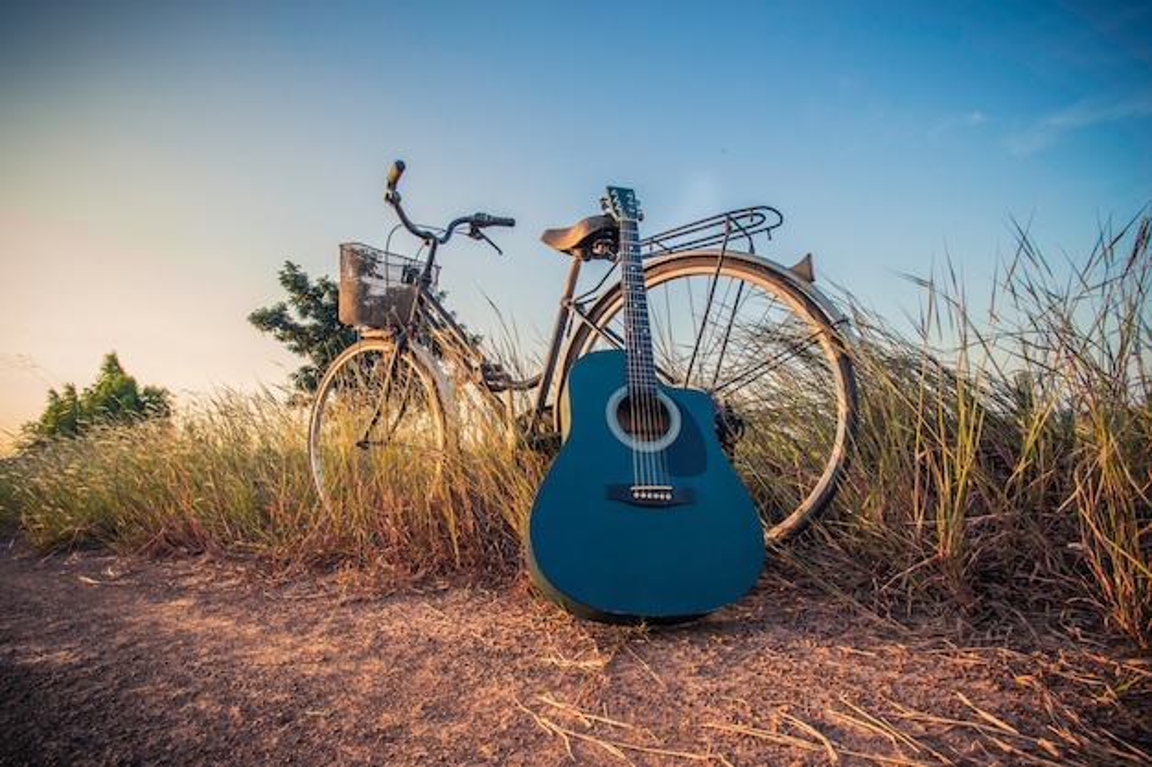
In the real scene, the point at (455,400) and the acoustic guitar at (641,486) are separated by 3ft, point to point.
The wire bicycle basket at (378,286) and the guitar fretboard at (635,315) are 4ft apart.
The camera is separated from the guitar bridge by 5ft.
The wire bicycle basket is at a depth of 9ft.
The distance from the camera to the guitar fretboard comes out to 6ft.
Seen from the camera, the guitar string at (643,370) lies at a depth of 6ft.
